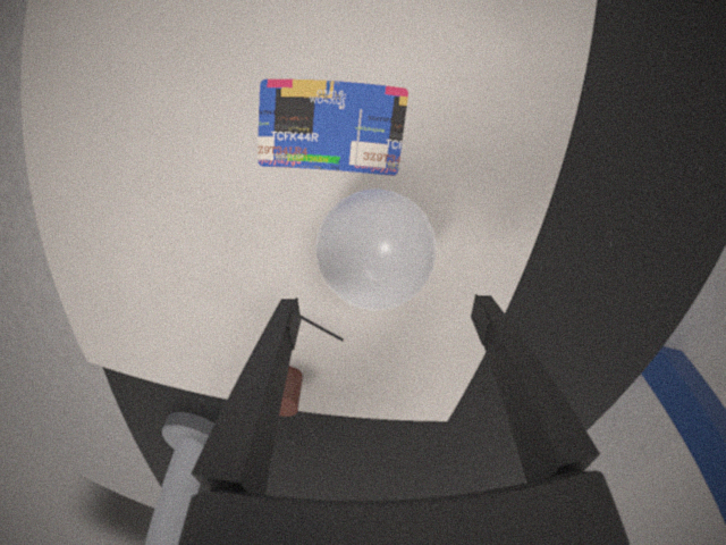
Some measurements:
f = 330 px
Question: Tell me the distance from the camera to the card at 331,125. Use centimetres. Just the number.
Answer: 17.7

Question: is the camera less than 6.8 centimeters away from the ball at 376,249
(yes/no)
Answer: no

Question: distance from camera to the cylinder at 292,392, in centimetres? Just the number.
Answer: 25.5

Question: Between the spot at 51,366 and the spot at 281,108, which is at greater depth?
Answer: spot at 51,366

Question: Camera distance of the spot at 710,239, in centimetres? Just the number.
Answer: 21.4

Question: distance from camera to the spot at 260,132, in centimetres? Just the number.
Answer: 17.8

